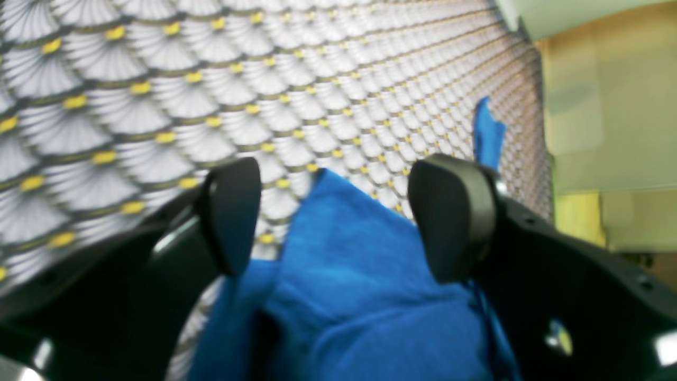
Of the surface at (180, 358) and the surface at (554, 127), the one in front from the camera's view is the surface at (180, 358).
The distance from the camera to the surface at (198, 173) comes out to seventeen centimetres.
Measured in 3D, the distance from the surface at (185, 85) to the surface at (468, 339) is thirty-five centimetres.
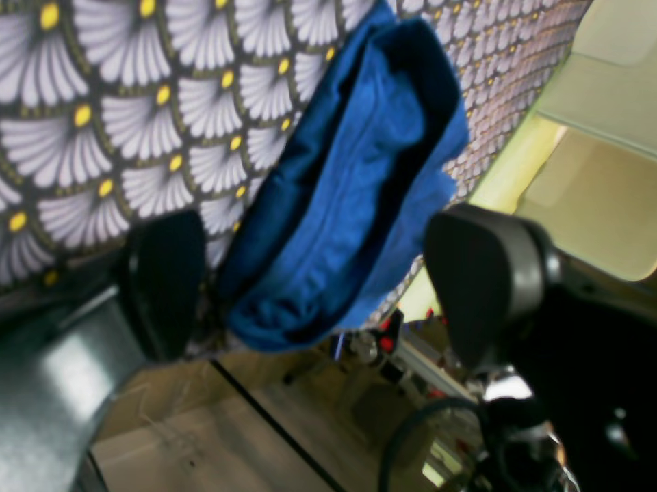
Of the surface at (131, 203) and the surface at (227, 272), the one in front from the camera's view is the surface at (131, 203).
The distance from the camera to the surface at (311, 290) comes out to twenty-one centimetres.
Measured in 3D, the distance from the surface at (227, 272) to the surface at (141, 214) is six centimetres.
